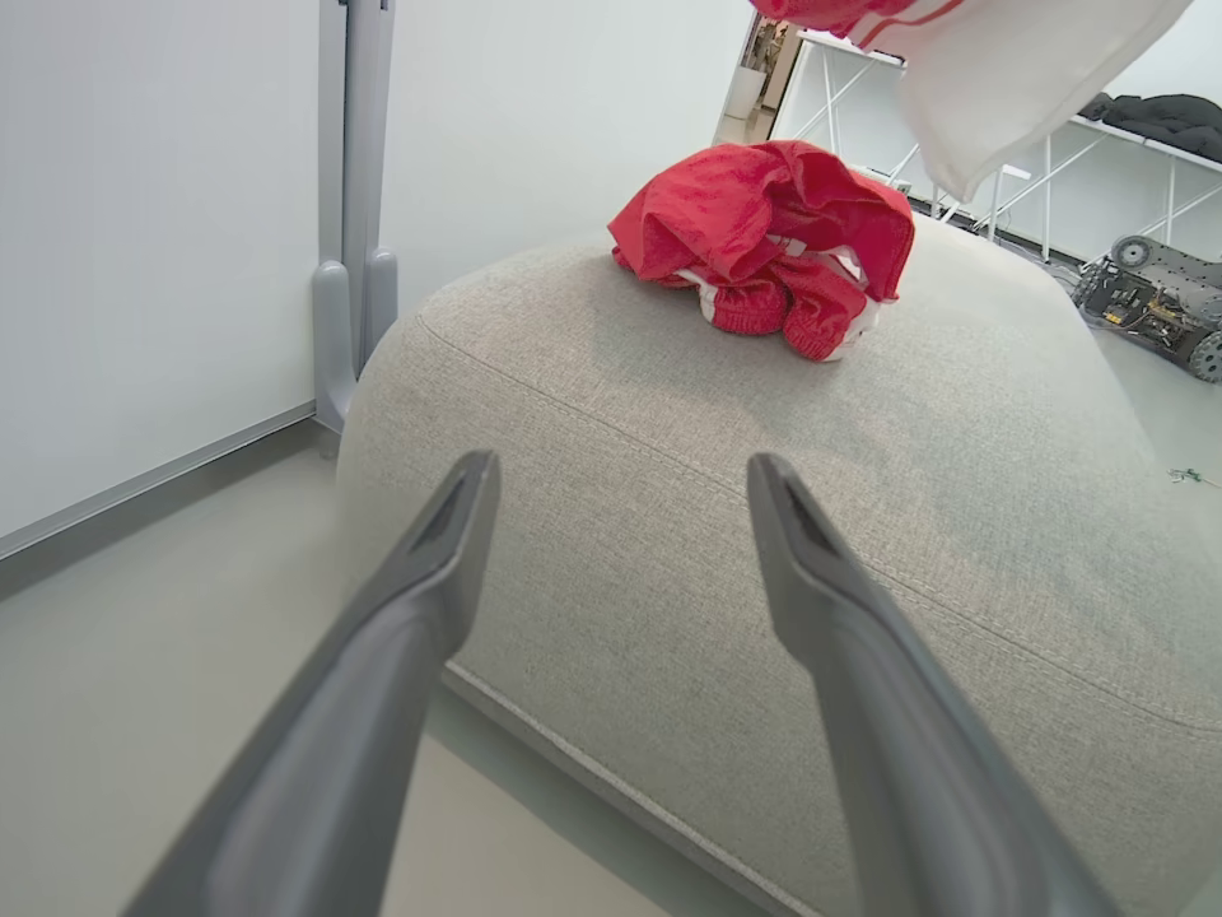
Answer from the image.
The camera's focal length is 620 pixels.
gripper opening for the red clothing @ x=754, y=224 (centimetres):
11.2
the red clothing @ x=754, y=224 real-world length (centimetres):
15.9
